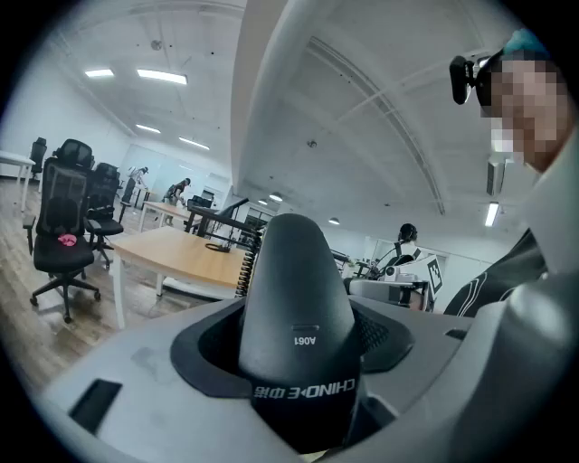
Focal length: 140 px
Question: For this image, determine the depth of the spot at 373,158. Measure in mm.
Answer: 2699

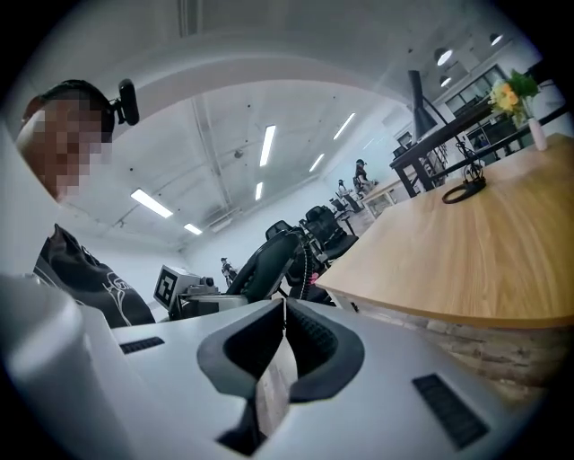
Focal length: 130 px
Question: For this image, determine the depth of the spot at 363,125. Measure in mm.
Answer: 4067

